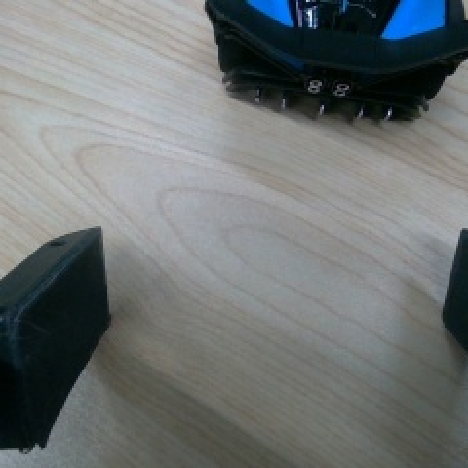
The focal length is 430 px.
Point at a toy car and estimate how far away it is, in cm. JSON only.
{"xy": [367, 53], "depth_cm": 10.4}
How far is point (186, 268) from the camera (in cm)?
10.7
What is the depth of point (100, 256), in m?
0.086
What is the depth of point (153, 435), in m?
0.090
